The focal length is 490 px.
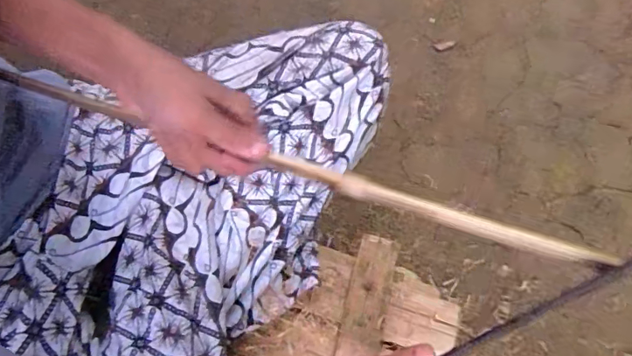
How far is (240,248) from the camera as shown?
52.7 centimetres

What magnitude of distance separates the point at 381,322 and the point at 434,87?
0.88m

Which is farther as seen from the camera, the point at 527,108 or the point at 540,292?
the point at 527,108

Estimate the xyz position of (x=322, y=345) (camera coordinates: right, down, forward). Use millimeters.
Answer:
(7, 186, 553)

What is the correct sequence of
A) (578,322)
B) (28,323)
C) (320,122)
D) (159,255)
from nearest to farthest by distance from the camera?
(28,323) → (159,255) → (320,122) → (578,322)

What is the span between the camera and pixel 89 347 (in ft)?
1.59

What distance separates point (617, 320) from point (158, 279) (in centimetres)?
103.3

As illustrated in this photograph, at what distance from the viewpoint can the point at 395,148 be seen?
1.21 m

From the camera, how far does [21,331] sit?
1.375ft

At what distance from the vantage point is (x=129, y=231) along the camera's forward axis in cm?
50.4

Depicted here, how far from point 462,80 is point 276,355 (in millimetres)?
987

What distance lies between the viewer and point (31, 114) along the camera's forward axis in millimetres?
456

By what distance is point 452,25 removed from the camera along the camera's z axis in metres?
1.36

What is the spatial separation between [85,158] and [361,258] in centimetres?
32.3

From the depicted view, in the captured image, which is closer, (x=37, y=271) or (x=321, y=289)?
(x=37, y=271)

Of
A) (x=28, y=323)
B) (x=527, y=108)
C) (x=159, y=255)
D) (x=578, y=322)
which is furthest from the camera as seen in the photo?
(x=527, y=108)

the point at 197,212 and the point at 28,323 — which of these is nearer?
the point at 28,323

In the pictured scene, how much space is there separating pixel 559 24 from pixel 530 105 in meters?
0.32

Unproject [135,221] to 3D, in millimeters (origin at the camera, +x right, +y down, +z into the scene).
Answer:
(-190, 46, 507)

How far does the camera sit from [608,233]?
3.777 ft

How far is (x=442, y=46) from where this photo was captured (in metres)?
1.34

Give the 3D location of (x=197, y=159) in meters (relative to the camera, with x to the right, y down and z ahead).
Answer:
(-0.086, -0.013, 0.354)
